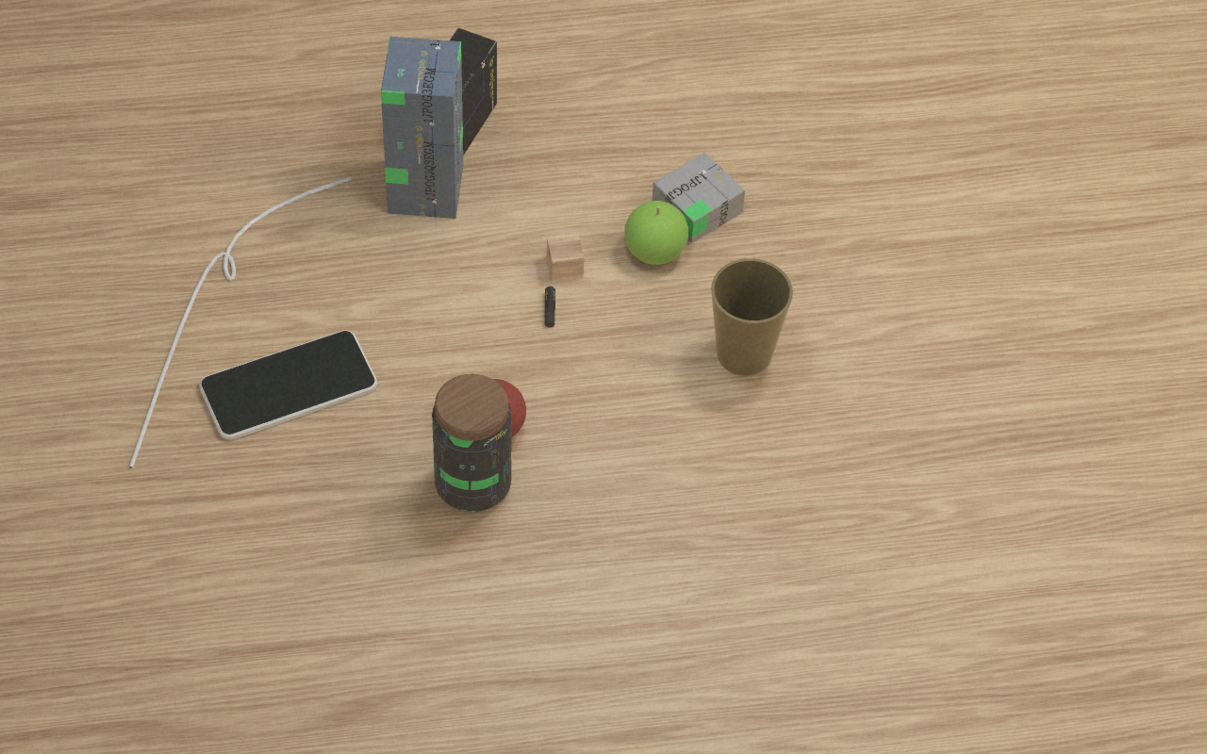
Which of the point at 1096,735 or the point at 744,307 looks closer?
the point at 1096,735

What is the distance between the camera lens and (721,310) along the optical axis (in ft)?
8.24

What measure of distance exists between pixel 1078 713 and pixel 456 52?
0.86m

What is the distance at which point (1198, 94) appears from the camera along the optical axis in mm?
2829

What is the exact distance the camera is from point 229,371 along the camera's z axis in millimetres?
2567

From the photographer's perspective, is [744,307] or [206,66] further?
[206,66]

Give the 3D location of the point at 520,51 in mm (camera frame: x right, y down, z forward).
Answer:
(-88, -348, 2836)

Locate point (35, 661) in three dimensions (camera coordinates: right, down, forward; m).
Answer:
(-0.510, 0.255, 2.383)

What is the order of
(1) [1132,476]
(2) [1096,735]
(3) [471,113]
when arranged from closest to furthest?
(2) [1096,735] < (1) [1132,476] < (3) [471,113]

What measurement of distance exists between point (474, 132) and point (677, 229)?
26.3 cm

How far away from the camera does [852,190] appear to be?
2.74m

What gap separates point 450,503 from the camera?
2485 mm

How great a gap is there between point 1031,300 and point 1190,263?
175 mm

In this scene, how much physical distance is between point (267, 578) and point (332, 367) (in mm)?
240

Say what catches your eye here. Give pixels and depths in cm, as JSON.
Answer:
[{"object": "box", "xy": [422, 126], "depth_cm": 258.6}, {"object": "cube", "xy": [565, 257], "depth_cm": 263.2}]

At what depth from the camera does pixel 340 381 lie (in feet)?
8.41

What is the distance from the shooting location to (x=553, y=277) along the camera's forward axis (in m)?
2.65

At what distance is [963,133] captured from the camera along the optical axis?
9.142 feet
